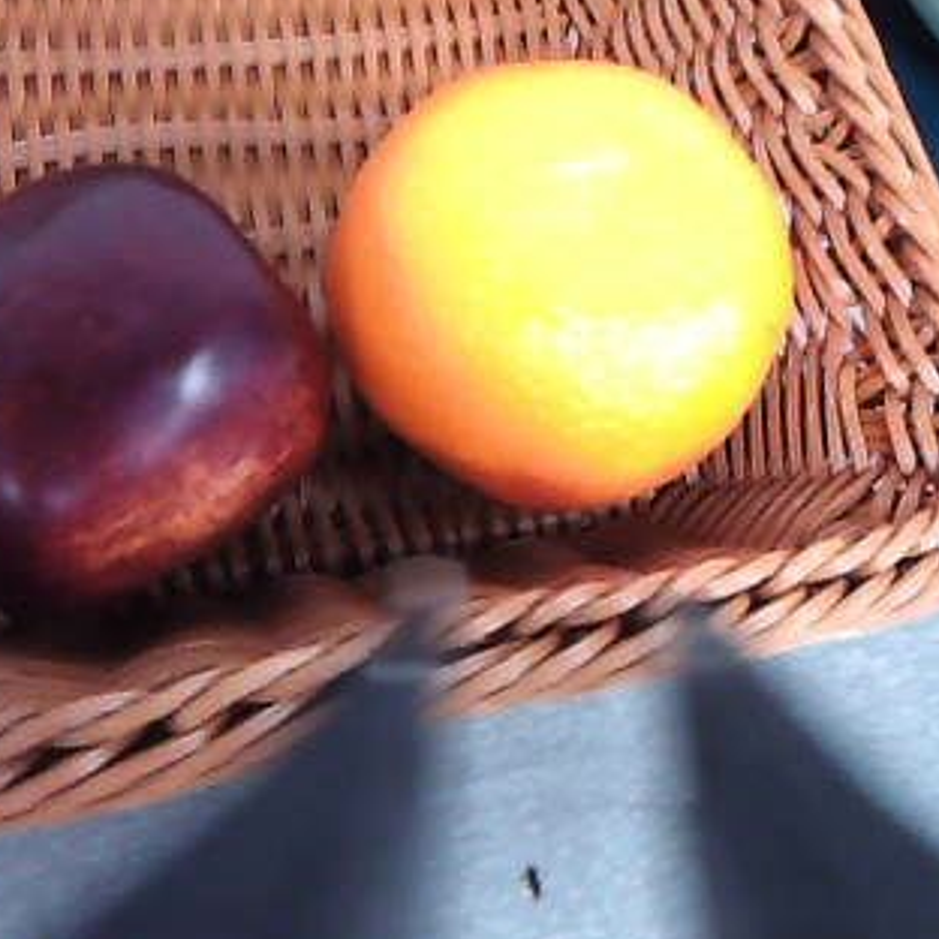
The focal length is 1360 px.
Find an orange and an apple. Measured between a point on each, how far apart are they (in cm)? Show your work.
Orange: pixel (564, 263), depth ~ 20.5 cm
Apple: pixel (88, 389), depth ~ 18.1 cm
Offset in the image plane ~ 6.5 cm
Depth offset = 20.5 - 18.1 = 2.4 cm
Distance = sqrt(offset in the image plane**2 + depth offset**2) = sqrt(6.5**2 + 2.4**2) = 6.9 cm
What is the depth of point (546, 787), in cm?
10.8
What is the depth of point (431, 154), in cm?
21.5
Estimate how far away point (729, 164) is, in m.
0.220
